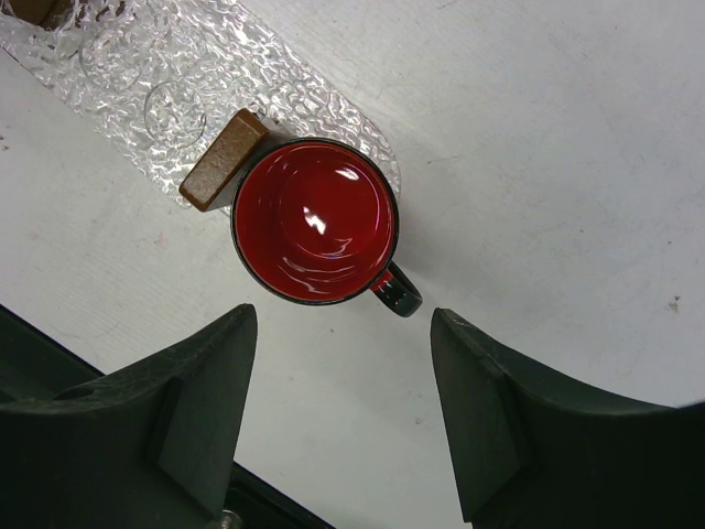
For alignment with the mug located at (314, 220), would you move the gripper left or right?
Left for the mug located at (314, 220).

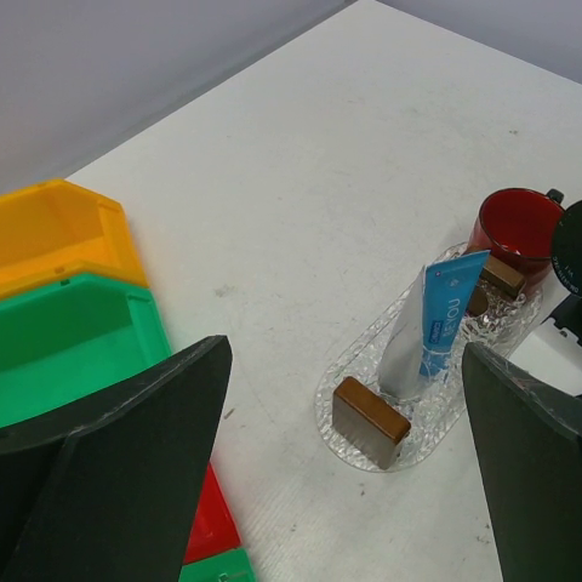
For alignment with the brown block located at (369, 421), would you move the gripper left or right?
Right for the brown block located at (369, 421).

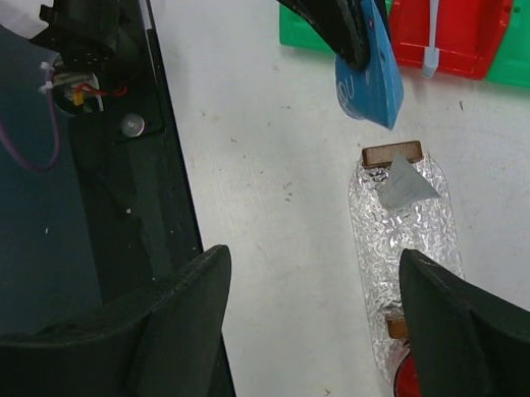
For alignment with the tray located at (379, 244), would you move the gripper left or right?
Right for the tray located at (379, 244).

